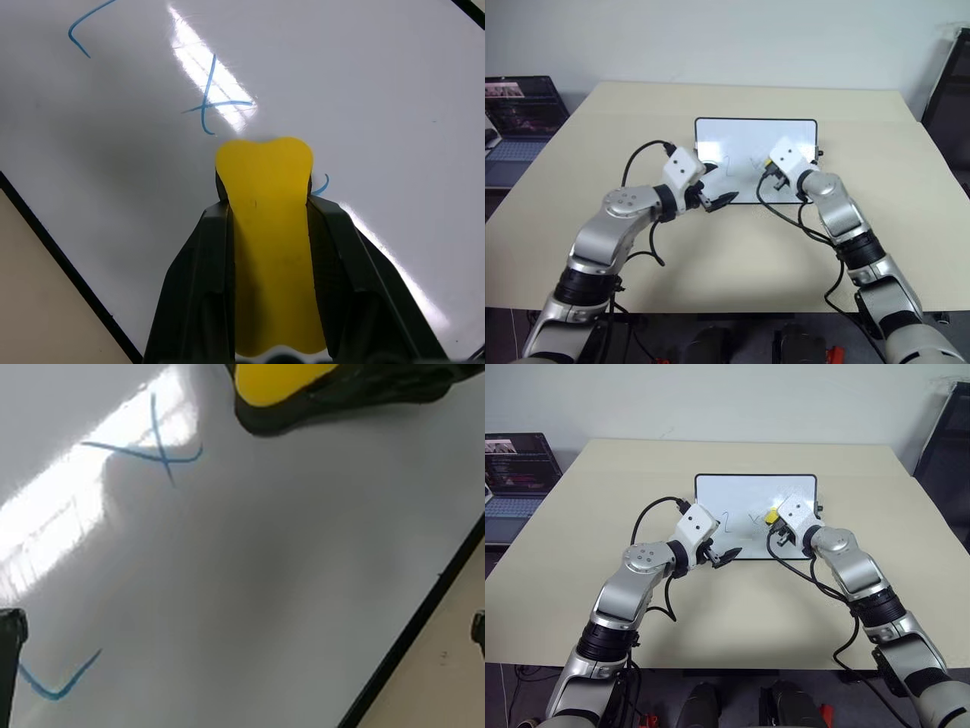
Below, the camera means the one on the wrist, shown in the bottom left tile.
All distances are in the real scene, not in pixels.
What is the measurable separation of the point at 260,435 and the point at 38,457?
6.5 cm

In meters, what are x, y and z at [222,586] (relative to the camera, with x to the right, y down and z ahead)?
(-0.006, 0.012, 0.192)

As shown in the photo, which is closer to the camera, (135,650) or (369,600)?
(135,650)

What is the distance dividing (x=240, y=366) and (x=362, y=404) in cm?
3.6

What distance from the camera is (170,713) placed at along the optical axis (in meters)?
0.17

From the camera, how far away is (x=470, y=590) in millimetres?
229

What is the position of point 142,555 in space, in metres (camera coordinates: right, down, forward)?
(-0.027, 0.003, 0.185)

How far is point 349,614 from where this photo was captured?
20.6cm

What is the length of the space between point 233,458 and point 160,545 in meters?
0.04

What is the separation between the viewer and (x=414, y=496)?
0.754 feet

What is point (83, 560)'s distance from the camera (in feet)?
0.58

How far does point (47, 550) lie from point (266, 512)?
65mm

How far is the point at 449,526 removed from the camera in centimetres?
23.2

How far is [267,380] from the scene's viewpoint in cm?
18.6

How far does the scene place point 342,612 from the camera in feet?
0.67

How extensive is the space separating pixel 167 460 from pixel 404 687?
0.10 metres

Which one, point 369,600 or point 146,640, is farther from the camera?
point 369,600

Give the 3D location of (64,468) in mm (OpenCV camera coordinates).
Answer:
(-48, -21, 183)

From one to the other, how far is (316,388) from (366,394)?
0.01 m

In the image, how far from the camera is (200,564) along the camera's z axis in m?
0.19
